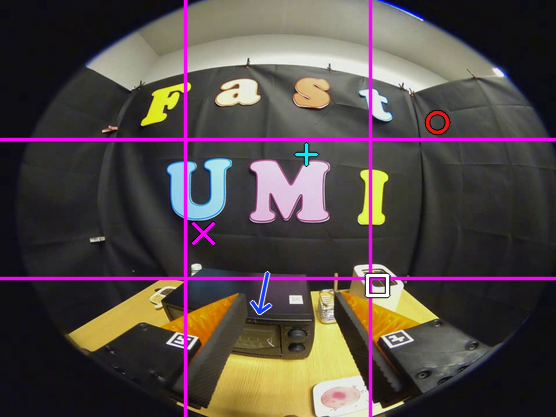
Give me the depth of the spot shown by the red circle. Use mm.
735 millimetres.

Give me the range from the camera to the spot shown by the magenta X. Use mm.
825 millimetres.

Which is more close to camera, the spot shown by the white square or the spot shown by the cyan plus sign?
The spot shown by the white square.

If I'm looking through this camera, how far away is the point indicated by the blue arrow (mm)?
307 millimetres.

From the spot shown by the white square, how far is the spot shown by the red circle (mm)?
1162 millimetres.

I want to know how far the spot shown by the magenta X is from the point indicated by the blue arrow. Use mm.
611 millimetres.

